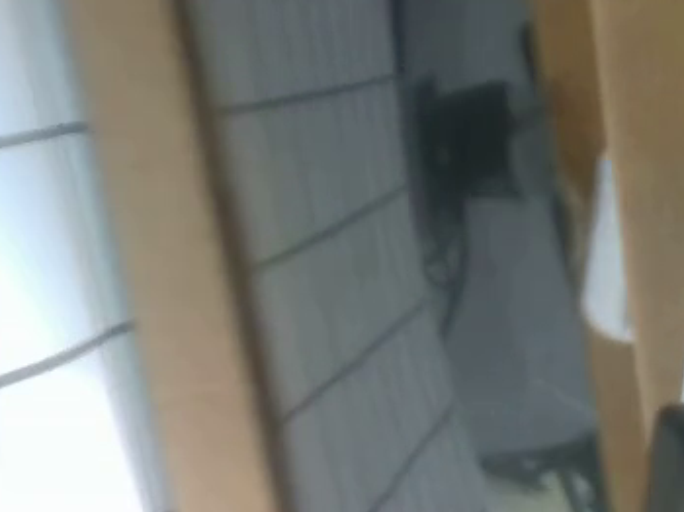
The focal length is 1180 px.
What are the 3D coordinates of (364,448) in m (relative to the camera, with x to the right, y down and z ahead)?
(0.005, 0.043, 0.260)

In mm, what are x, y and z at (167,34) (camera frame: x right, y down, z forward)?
(-38, -49, 259)

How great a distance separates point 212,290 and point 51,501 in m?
0.06

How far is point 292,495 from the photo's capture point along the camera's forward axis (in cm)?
26.9

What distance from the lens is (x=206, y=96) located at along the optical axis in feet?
0.85

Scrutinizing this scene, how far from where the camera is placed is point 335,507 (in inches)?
10.45

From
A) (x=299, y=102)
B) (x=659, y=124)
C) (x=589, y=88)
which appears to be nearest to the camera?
(x=659, y=124)

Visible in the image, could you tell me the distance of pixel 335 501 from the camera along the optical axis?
265 mm

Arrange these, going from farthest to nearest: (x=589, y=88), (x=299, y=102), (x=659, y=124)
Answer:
1. (x=299, y=102)
2. (x=589, y=88)
3. (x=659, y=124)

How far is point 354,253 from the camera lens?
0.827ft

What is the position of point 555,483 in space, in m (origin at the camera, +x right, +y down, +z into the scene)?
(0.043, 0.046, 0.240)

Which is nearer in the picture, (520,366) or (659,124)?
(659,124)

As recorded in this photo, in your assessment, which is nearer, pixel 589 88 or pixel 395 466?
pixel 589 88

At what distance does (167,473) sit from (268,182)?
0.08 m

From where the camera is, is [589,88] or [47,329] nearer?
[589,88]

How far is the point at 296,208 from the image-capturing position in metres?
0.26

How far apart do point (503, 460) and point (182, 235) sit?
8.7 cm

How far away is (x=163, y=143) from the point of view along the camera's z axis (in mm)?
265

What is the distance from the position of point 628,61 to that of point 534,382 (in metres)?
0.08

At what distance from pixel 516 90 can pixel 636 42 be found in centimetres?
4.6

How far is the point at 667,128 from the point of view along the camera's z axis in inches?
7.27

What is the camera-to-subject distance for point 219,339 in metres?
0.27
